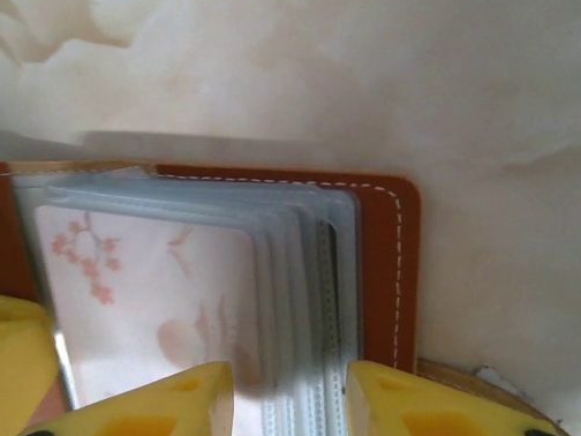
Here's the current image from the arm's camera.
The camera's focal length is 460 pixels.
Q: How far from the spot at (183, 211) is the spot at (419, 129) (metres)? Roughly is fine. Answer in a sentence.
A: They're about 0.05 m apart.
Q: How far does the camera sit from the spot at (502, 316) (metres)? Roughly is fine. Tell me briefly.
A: Maybe 0.09 m.
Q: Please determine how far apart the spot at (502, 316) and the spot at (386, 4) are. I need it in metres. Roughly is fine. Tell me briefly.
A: About 0.06 m.
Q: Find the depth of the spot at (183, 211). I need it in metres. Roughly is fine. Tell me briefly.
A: 0.09 m.
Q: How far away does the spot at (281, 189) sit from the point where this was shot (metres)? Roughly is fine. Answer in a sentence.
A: It's roughly 0.09 m from the lens.
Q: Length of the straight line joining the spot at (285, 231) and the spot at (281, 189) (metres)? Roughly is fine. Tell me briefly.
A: Somewhere around 0.01 m.
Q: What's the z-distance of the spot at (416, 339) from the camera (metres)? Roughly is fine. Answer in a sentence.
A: The camera is 0.09 m from the spot at (416, 339).
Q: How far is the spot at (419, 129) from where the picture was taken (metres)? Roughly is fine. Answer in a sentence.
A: It's 0.08 m away.
